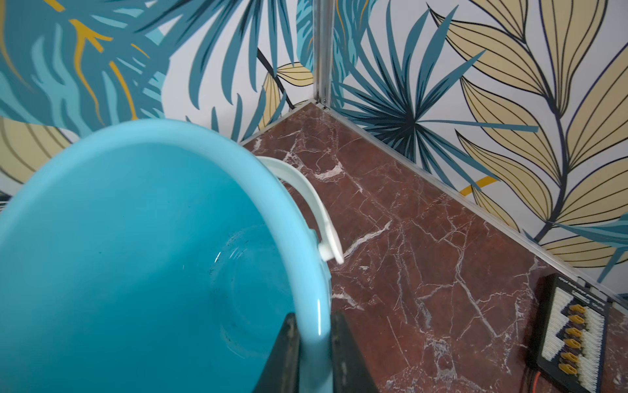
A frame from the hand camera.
(1) Is point (425, 115) less than 300 millimetres out from the lens? Write 1 for yes and 0 for no.
Solution: 0
(2) Find the distance between point (462, 116) and the camera. Tell me briefly.
Solution: About 402 millimetres from the camera.
(3) Distance of point (536, 315) from the lens? Tell me briefly.
Solution: That's 327 millimetres.
(4) Is point (359, 144) farther from the camera than point (114, 112)? Write 1 for yes and 0 for no.
Solution: 1
(5) I'd like the distance from the camera to point (521, 200). Tell me briefly.
Solution: Roughly 412 millimetres.
(6) Can you measure point (516, 358) to point (114, 112)? Tell me briefly.
Solution: Around 672 millimetres, point to point.
(7) How far is point (359, 144) to point (521, 200)? Tell me briefly.
Solution: About 323 millimetres, straight-line.
